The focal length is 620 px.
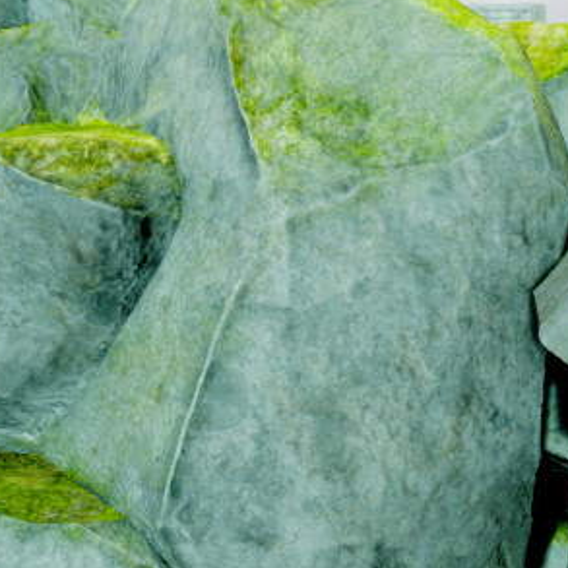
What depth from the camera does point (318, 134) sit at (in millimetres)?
2233

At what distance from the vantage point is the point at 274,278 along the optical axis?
2.16 m

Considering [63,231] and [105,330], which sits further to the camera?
[105,330]

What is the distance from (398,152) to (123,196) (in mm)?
1058

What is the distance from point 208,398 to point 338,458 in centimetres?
52

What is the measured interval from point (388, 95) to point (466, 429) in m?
1.33

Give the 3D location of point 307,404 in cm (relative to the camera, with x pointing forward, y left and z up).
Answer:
(221, -10, -41)

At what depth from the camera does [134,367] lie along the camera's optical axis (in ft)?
8.31

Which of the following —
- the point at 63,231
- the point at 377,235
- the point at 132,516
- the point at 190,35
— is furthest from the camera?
the point at 190,35

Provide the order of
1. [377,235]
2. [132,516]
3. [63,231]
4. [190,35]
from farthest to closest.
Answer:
1. [190,35]
2. [63,231]
3. [132,516]
4. [377,235]

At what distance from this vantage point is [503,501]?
2.57m

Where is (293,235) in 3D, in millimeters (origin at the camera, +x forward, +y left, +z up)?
(2124, -46, 170)

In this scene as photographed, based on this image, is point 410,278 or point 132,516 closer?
point 410,278

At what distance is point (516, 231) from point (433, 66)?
0.72m

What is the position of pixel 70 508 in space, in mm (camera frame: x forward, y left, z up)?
(2362, 718, -776)

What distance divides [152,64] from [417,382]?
2041mm

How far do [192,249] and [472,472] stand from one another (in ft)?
4.61

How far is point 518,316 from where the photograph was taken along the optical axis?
235cm

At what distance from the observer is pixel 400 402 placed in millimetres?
2268

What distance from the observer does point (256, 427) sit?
2.20 m

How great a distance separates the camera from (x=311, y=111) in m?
2.30

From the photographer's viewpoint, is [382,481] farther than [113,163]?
No

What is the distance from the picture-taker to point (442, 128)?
7.18 feet
